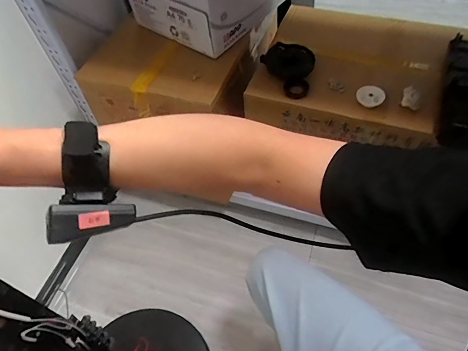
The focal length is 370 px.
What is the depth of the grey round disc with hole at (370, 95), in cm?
84.7
